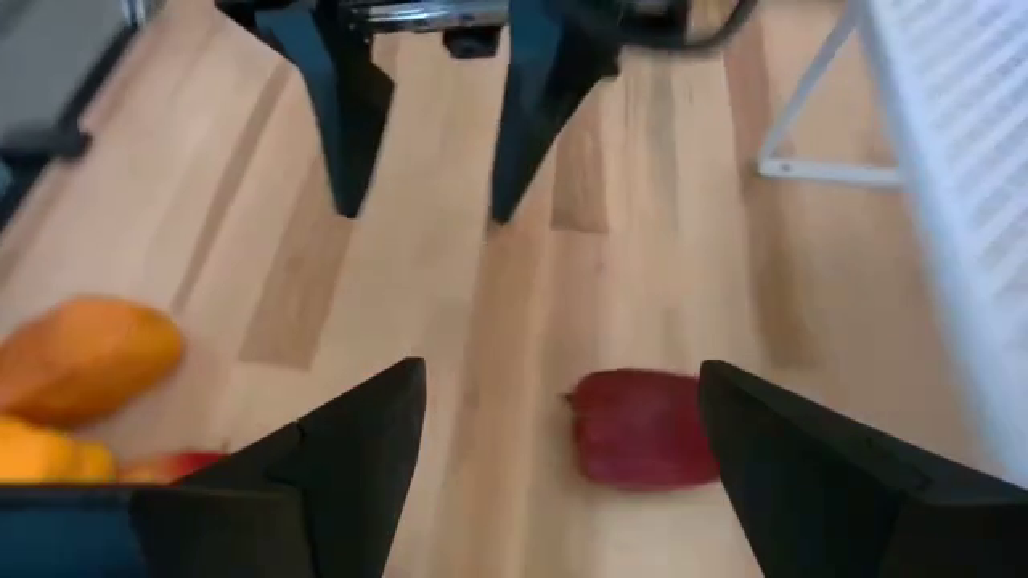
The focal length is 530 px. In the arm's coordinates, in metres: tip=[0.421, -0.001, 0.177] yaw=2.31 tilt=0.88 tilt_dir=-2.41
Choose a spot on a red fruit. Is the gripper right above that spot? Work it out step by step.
Red fruit: pixel (640, 439)
Where the gripper would land: (530, 506)
Error right in the picture ≈ 0.046 m
Error up in the picture ≈ 0.021 m
Picture right, in the arm's axes = (cos(yaw), sin(yaw)) = (cos(2.31), sin(2.31)) = (-0.674, 0.739)
Picture up, in the arm's axes = (-sin(yaw), cos(yaw)) = (-0.739, -0.674)
Move = error right * picture right + error up * picture up = 0.046 * (-0.674, 0.739) + 0.021 * (-0.739, -0.674) = (-0.047, 0.020) m
Target = tip + move = (0.421, -0.001) + (-0.047, 0.020) = (0.374, 0.019) m
Distance to move = sqrt((-0.047)^2 + 0.020^2) = 0.051 m
Lined up (within 0.02 m)? 0.051 >= 0.02, so no
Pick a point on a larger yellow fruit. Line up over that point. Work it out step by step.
Larger yellow fruit: pixel (98, 350)
Where the gripper would land: (530, 506)
Error right in the picture ≈ -0.215 m
Error up in the picture ≈ 0.062 m
Picture right, in the arm's axes = (cos(yaw), sin(yaw)) = (cos(2.31), sin(2.31)) = (-0.674, 0.739)
Picture up, in the arm's axes = (-sin(yaw), cos(yaw)) = (-0.739, -0.674)
Move = error right * picture right + error up * picture up = -0.215 * (-0.674, 0.739) + 0.062 * (-0.739, -0.674) = (0.099, -0.201) m
Target = tip + move = (0.421, -0.001) + (0.099, -0.201) = (0.520, -0.202) m
Distance to move = sqrt(0.099^2 + (-0.201)^2) = 0.224 m
Lined up before the move (within 0.02 m)? 0.224 >= 0.02, so no
